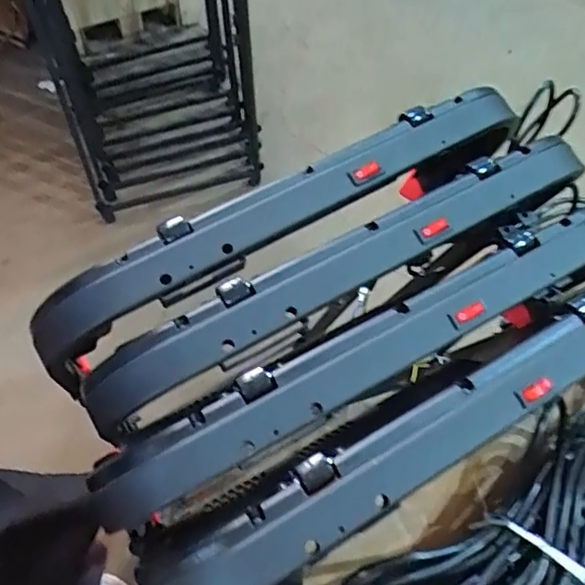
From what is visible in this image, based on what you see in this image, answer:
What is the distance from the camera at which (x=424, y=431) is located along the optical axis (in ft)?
1.189

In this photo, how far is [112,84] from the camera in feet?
6.585

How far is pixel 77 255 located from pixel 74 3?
1072mm

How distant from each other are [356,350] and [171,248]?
15.1cm

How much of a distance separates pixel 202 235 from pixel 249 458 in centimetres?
16.6

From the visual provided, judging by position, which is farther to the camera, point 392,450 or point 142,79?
point 142,79

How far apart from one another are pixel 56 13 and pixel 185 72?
16.86 inches

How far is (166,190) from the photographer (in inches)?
66.21

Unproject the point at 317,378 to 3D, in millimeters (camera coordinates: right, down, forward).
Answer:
(17, 57, 379)

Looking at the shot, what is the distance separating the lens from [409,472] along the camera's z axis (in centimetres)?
35.4

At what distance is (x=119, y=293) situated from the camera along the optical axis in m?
0.414

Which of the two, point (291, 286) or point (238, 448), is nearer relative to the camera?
point (238, 448)

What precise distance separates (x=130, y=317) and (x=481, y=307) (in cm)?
32.0

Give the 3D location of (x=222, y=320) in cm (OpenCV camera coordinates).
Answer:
(-4.9, 1.9, 39.3)

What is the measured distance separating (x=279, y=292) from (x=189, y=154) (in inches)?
56.28

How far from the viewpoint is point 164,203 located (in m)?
1.594

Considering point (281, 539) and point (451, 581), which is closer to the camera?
point (281, 539)

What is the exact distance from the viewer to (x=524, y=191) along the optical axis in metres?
0.456

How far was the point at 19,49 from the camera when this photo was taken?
79.19 inches

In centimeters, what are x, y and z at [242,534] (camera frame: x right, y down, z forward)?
(-2.9, 14.1, 33.3)

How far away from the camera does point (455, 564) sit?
392 mm

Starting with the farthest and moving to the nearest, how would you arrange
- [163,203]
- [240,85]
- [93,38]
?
[93,38] → [240,85] → [163,203]

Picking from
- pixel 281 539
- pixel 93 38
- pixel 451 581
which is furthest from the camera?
pixel 93 38
